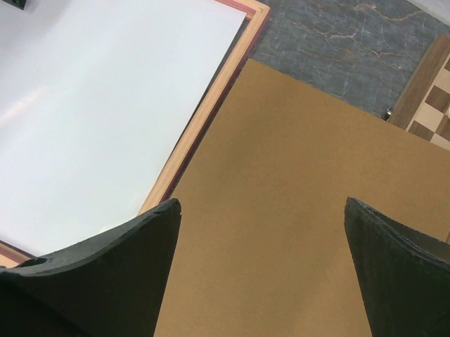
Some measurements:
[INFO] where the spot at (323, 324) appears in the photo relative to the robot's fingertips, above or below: below
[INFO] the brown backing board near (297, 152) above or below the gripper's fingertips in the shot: above
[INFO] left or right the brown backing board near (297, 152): right
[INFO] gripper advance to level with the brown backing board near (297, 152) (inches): 6.4
